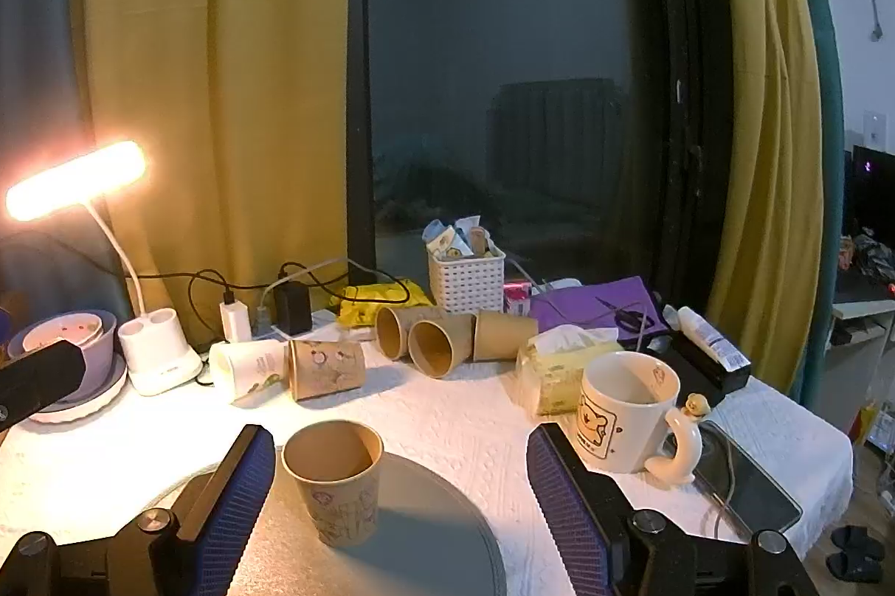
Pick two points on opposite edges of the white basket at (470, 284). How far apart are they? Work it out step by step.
Physical size ≈ 10.4 cm
Opposite edges: (430, 284), (503, 282)
Size in pixels = √((503 - 430)² + (284 - 282)²) = 73 px
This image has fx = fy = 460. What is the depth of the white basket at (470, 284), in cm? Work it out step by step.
Depth = focal length · physical size / size in pixels = 460 · 10.4 / 73 = 65.5 cm
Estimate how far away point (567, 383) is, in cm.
45.2
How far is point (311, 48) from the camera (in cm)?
49.0
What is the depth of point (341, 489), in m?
0.28
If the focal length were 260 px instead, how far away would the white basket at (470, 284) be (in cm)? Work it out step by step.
Depth = focal length · physical size / size in pixels = 260 · 10.4 / 73 = 37.0 cm
